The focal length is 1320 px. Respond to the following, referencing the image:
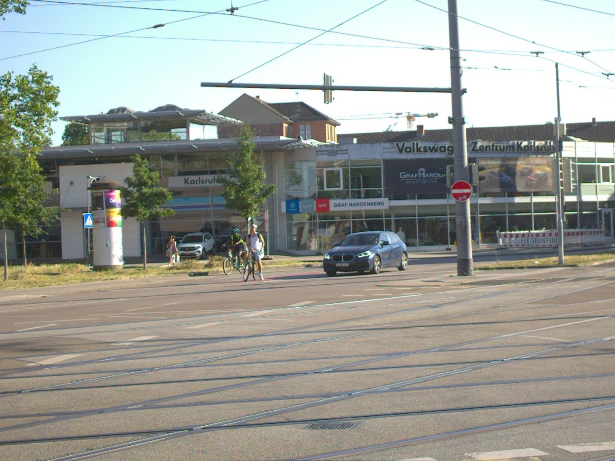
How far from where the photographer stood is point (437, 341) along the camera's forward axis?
56.8ft

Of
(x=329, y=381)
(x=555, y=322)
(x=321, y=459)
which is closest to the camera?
(x=321, y=459)

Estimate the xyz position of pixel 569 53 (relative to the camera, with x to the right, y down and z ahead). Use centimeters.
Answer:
(647, -434, 3248)

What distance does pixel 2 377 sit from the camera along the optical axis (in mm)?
14790

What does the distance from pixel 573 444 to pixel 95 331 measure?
13.6 m

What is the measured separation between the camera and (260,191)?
6850 centimetres

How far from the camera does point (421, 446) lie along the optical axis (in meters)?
9.18

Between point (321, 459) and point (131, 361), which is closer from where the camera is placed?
point (321, 459)

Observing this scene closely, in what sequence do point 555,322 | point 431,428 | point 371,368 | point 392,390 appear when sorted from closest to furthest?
point 431,428
point 392,390
point 371,368
point 555,322

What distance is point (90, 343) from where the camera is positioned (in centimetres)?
1892

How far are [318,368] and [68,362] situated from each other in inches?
137

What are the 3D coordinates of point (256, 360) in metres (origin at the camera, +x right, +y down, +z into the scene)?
(-0.60, 1.53, 15.58)

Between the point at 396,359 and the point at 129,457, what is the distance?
6.53 m

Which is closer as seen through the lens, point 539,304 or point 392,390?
point 392,390

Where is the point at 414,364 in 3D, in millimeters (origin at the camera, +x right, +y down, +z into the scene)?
(1190, 1472, 14561)

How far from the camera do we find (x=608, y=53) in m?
32.2

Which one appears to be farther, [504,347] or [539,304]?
[539,304]

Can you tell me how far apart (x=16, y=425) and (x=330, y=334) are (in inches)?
350

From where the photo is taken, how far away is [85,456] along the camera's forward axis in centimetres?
918

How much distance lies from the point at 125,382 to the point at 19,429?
10.4 feet

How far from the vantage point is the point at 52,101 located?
63956 millimetres

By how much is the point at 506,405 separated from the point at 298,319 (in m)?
12.2

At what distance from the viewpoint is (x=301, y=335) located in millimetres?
19171
